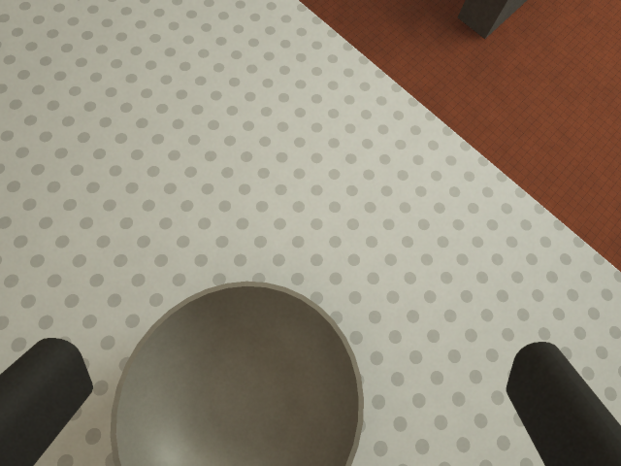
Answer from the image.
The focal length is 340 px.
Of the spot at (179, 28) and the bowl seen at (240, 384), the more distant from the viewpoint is the spot at (179, 28).
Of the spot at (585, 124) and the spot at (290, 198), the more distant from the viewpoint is the spot at (585, 124).
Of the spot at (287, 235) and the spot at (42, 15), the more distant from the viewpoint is the spot at (42, 15).
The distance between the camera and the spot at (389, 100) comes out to 294 mm.
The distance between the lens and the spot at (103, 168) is 278 mm.
